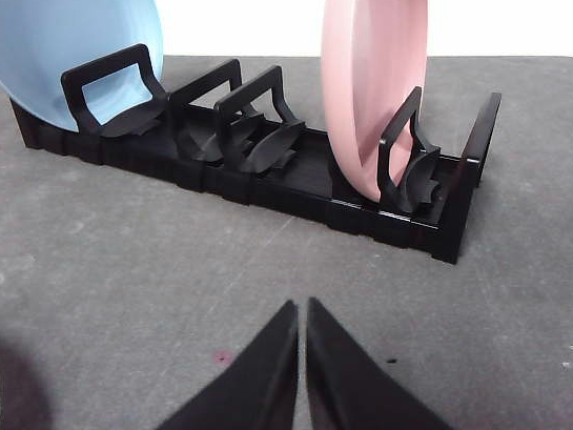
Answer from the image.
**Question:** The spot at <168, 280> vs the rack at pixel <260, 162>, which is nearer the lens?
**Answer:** the spot at <168, 280>

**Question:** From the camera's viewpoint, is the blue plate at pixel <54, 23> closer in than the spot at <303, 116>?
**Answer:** yes

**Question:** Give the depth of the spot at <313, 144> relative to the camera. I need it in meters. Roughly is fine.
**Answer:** 0.44 m

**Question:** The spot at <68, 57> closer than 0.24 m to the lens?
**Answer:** no

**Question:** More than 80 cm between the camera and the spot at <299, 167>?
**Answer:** no

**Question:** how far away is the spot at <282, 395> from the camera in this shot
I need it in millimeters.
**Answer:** 88 mm

